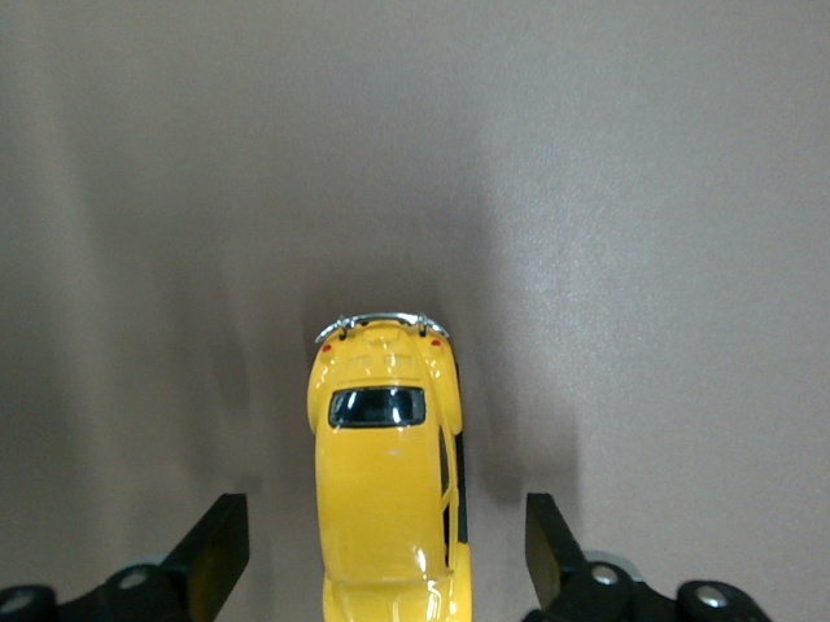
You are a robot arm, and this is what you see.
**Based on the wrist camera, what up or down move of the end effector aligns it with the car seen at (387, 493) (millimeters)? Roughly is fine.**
up by 20

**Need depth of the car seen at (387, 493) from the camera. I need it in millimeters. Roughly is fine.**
129

